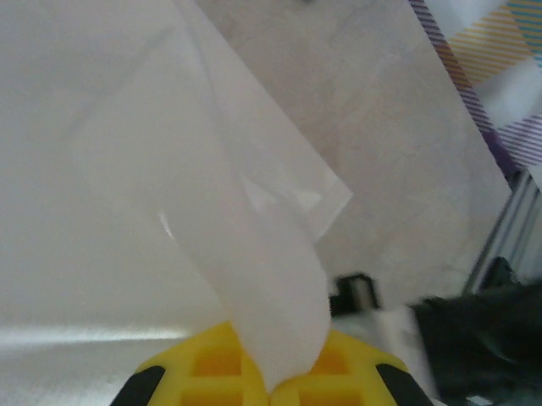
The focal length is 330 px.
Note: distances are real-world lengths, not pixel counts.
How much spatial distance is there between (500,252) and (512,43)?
31.0cm

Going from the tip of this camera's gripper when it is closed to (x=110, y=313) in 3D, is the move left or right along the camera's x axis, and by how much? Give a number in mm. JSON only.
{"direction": "left", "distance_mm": 99}

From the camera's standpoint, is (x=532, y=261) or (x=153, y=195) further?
(x=532, y=261)

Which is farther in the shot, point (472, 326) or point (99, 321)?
point (99, 321)

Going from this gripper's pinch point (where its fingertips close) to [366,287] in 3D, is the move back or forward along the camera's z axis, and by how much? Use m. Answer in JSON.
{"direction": "forward", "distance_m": 0.090}

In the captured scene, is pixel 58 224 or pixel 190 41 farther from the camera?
pixel 190 41

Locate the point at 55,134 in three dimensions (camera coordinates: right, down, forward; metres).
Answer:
(-0.135, -0.045, 0.211)

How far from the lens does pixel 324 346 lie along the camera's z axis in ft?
0.23

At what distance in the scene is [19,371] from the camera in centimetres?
18.1

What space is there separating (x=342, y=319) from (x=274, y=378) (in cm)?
12.8

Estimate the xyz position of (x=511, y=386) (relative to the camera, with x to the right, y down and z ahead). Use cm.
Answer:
(12.0, 8.9, 16.0)

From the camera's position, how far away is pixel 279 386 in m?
0.06

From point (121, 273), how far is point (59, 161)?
3.20 inches

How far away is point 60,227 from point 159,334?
9.3cm

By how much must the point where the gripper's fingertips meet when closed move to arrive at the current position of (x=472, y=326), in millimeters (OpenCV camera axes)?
(103, 27, 73)

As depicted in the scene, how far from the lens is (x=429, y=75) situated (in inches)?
18.34

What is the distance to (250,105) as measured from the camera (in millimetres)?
296

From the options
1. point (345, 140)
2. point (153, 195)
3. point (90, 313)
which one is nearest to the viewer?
point (90, 313)

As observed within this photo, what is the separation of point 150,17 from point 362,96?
0.23 m

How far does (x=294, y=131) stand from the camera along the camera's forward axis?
316 millimetres

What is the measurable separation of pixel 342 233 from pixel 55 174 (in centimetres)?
24.1

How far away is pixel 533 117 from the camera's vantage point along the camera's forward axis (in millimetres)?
524

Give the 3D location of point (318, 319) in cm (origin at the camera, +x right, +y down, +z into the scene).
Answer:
(1.3, 2.8, 8.1)

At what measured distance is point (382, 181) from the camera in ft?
1.21

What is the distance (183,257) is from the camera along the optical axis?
0.776ft

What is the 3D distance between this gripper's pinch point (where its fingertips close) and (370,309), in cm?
10.3

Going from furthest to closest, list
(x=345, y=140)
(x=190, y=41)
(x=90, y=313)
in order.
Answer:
1. (x=345, y=140)
2. (x=190, y=41)
3. (x=90, y=313)
